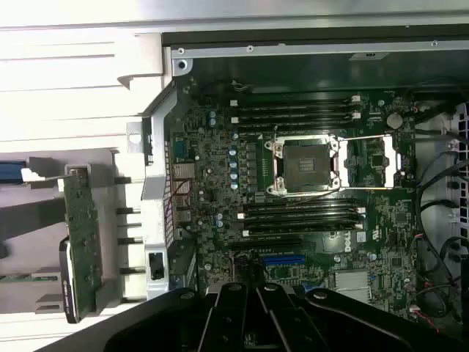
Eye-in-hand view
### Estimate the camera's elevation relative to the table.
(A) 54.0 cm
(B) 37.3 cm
(B) 37.3 cm

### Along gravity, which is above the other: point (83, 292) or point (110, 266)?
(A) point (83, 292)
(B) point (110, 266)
(A) point (83, 292)

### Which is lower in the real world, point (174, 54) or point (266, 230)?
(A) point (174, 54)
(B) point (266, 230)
(B) point (266, 230)

